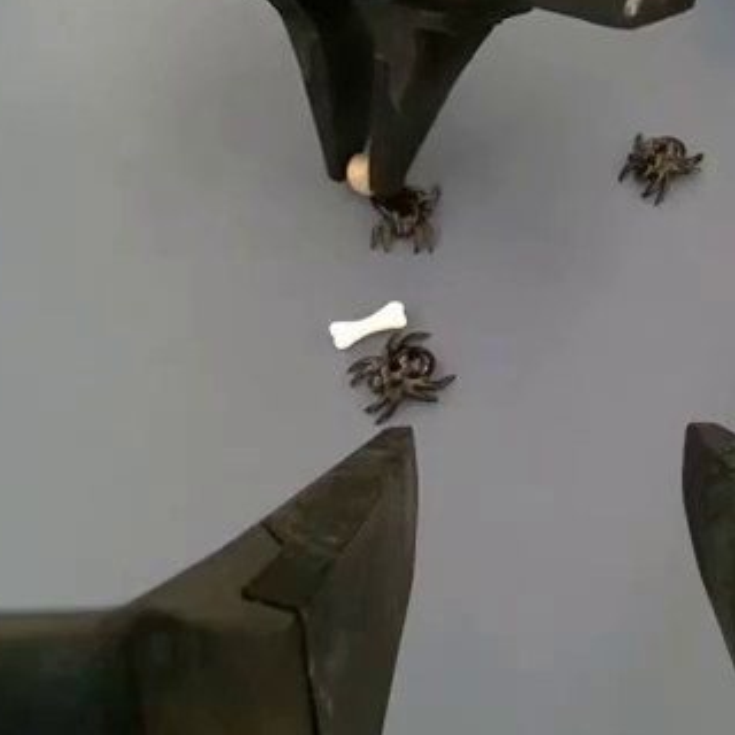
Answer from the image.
Relative to where the gripper currently aims, the small black plastic spider located at <660, 161> lies 5.5 cm right and 2.2 cm up.
The lateral offset of the bone located at <350, 331> from the gripper fingertips is 5.3 cm left.
The forward distance from the fingertips along the gripper's axis to the small black plastic spider located at <660, 161> is 18.0 cm.
